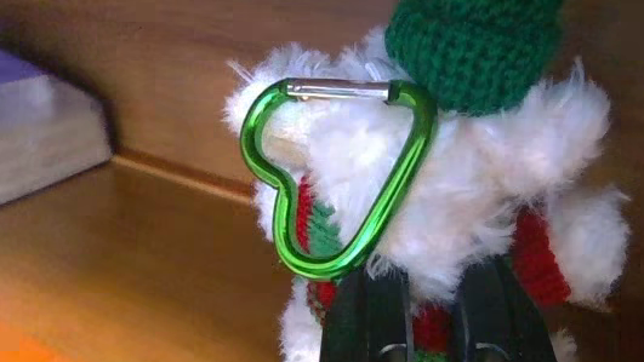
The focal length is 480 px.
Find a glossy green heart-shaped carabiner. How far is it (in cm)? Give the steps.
Location: (405, 93)
Endpoints: (334, 278), (339, 82)
Apparent size = √((339 − 334)² + (278 − 82)²) = 196 px
True size ≈ 3.5 cm
Depth = focal length × true size / apparent size = 480 × 3.5 / 196 = 8.6 cm
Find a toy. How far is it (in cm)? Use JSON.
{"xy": [476, 38], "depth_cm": 7.3}
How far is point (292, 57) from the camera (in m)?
0.101
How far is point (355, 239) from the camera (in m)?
0.082
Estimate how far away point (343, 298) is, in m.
0.078
